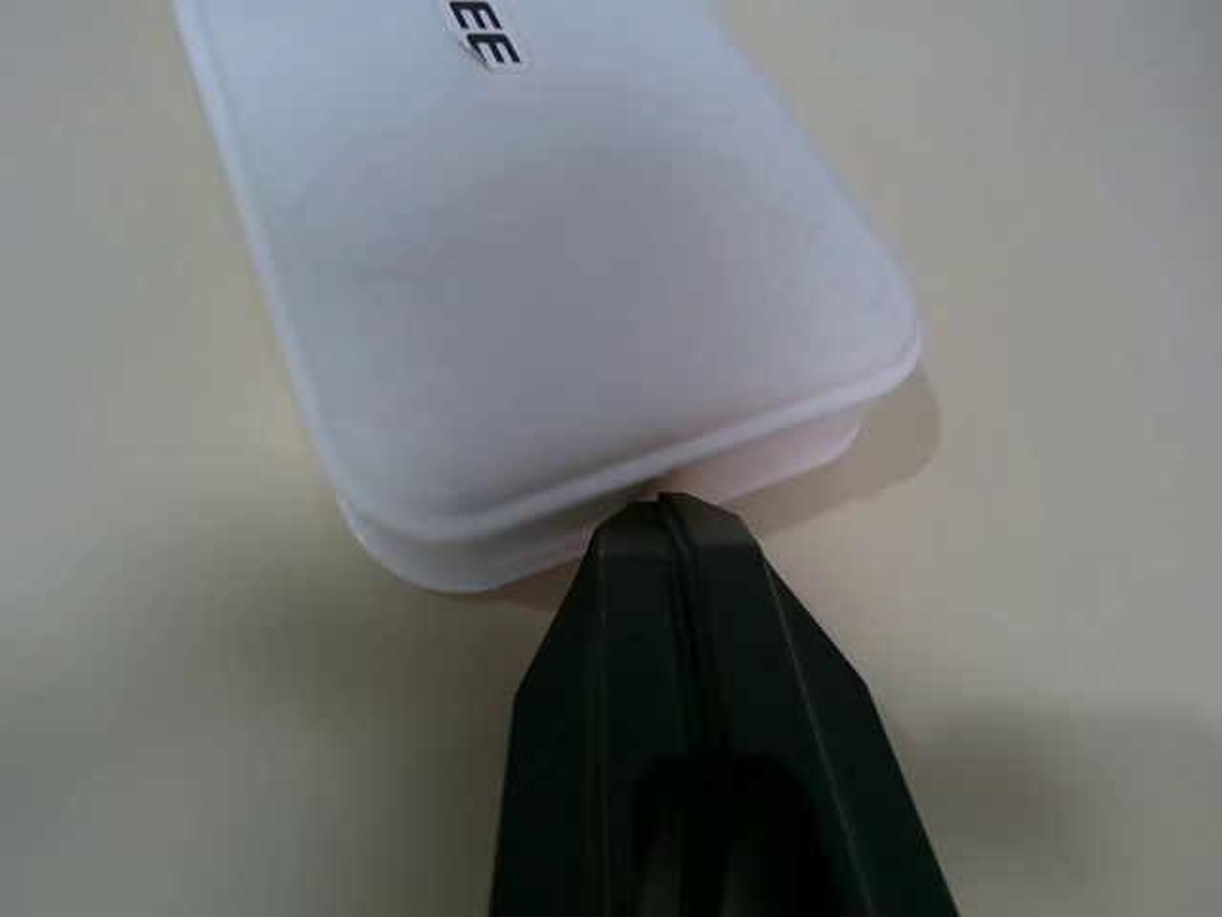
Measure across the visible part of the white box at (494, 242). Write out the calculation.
Real span ≈ 8.0 cm
Edge pixels: (274, 314), (808, 140)
Span in pixels = sqrt((808 - 274)^2 + (314 - 140)^2) = 562 px
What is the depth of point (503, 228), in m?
0.095
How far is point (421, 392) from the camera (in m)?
0.084
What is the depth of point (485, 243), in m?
0.093
